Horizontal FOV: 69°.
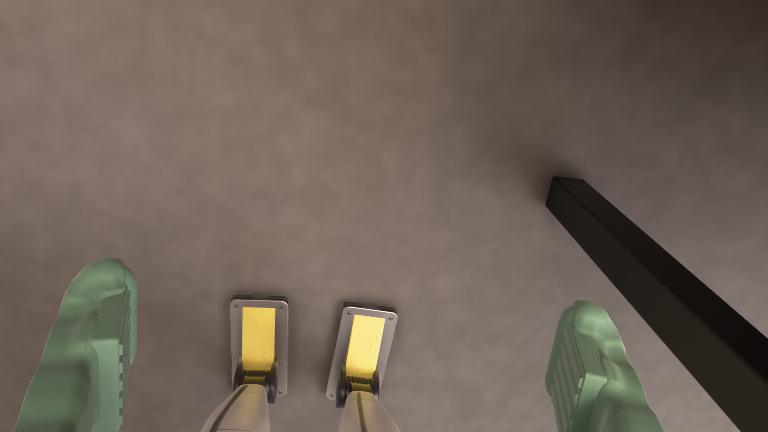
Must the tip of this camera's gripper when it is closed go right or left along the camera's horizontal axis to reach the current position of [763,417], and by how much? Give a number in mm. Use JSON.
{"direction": "right", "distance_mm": 342}

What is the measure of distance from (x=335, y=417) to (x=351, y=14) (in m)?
0.802

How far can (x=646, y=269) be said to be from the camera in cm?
68.6

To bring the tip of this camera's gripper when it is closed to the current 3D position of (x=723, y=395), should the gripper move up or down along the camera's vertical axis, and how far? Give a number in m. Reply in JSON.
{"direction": "down", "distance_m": 0.139}

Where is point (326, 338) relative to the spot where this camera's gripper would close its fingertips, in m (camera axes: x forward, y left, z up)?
(0.928, 0.103, -0.206)

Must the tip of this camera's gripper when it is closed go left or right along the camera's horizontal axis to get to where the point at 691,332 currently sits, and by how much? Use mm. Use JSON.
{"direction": "right", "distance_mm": 335}

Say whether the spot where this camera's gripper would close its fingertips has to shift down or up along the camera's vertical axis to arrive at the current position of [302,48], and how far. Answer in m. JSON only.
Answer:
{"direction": "up", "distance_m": 0.297}

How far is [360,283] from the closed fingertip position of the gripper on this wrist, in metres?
0.889

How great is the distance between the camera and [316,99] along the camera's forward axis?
91.4 centimetres

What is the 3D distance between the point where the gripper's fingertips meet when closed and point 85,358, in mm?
75

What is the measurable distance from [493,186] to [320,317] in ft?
1.348

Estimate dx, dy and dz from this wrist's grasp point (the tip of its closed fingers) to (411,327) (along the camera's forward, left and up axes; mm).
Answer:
(931, -64, -185)

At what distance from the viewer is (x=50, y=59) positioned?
33.95 inches

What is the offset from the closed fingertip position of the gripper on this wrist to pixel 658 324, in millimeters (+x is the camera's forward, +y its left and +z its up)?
(478, -328, -92)

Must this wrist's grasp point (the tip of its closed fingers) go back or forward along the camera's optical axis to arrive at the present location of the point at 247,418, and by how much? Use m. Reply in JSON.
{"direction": "forward", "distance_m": 0.629}

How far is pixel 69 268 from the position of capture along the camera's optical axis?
1004 millimetres

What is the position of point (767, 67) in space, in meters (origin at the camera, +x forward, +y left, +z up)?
(0.944, -0.645, 0.250)

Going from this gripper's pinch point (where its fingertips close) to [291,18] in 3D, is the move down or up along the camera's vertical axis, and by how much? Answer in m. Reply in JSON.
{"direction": "up", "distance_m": 0.337}

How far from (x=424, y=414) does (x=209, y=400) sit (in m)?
0.447

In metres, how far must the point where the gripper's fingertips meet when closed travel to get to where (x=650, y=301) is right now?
0.600
